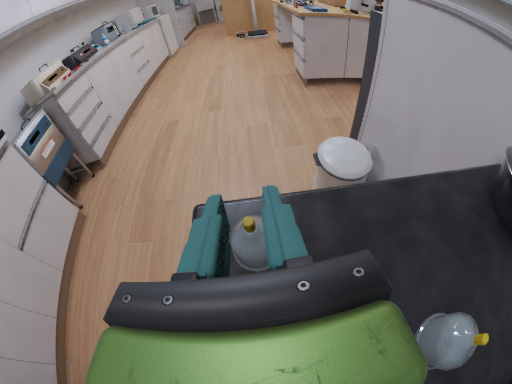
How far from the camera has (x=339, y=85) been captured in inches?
72.64

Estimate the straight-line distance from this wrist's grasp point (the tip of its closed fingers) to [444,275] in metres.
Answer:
0.241

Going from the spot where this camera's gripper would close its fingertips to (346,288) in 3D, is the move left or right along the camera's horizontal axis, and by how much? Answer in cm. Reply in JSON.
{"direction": "right", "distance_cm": 3.4}

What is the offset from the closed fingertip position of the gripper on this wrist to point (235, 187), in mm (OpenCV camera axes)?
(-116, -38, 1123)

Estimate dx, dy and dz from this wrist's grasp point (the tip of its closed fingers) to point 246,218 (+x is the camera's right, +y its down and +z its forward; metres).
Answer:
(0.001, 0.010, 0.013)

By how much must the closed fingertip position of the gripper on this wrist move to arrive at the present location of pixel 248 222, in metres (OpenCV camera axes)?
(0.002, 0.013, 0.010)

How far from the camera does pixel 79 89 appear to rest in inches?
46.55

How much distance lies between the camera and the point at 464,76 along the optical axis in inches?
10.87

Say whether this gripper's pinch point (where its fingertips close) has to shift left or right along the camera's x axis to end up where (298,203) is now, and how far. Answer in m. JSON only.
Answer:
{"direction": "right", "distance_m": 0.057}

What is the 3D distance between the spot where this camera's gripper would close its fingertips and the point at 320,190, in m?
0.129

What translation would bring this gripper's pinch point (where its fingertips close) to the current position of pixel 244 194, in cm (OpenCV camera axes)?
(-5.9, 0.4, 108.6)

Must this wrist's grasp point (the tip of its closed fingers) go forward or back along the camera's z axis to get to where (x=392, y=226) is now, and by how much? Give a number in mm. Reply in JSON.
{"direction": "forward", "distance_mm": 55}

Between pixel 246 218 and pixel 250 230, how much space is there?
10mm

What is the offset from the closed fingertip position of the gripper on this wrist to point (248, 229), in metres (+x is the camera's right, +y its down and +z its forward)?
(0.002, 0.019, 0.012)

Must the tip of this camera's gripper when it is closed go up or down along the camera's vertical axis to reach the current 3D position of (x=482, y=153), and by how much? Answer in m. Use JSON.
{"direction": "up", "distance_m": 0.102}

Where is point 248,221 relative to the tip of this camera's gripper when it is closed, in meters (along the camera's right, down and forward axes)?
(0.002, 0.012, 0.011)

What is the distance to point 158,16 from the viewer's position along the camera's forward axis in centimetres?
273.1

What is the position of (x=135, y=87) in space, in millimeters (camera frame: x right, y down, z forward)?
(-1480, -1283, 2082)
